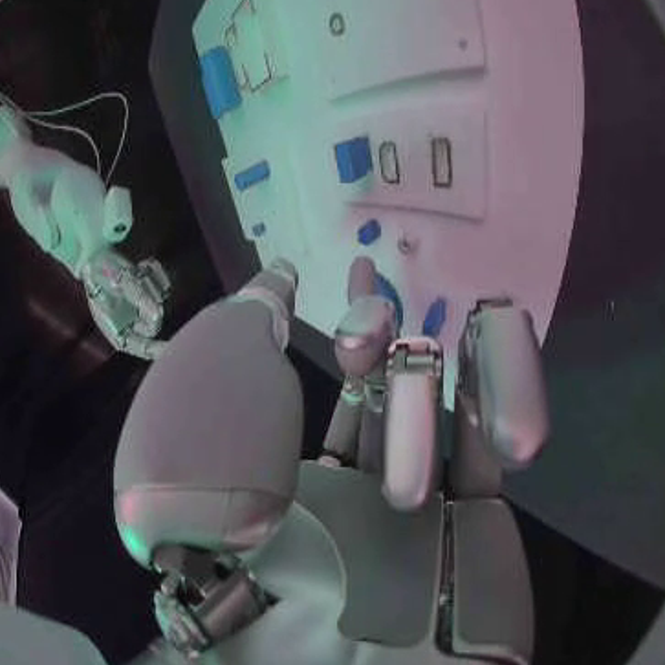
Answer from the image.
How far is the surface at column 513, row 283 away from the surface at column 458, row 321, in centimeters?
5.3
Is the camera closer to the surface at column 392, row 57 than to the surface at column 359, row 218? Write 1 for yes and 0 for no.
1
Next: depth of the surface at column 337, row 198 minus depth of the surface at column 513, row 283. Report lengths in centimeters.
6.8
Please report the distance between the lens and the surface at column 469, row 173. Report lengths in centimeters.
11.7
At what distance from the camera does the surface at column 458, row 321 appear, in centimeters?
18.1
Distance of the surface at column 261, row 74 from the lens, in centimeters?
15.9
